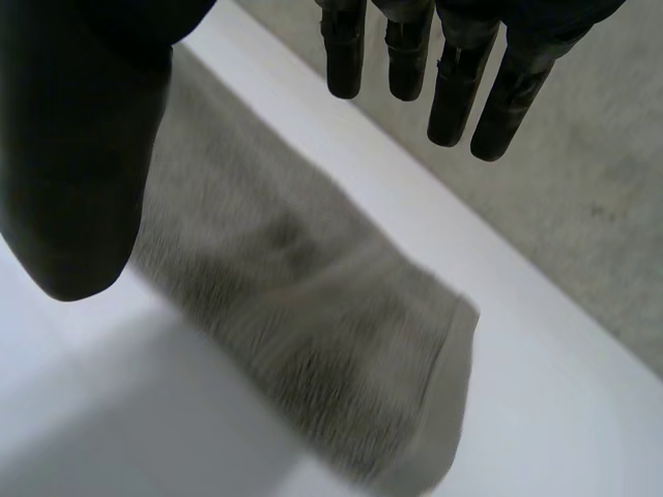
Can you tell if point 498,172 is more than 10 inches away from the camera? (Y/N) Y
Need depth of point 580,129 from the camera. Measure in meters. 0.506 meters
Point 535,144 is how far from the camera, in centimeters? 53.5 centimeters
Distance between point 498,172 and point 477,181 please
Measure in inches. 1.2 inches
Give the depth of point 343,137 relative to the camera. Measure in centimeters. 50.8 centimeters
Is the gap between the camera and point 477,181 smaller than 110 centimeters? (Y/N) Y
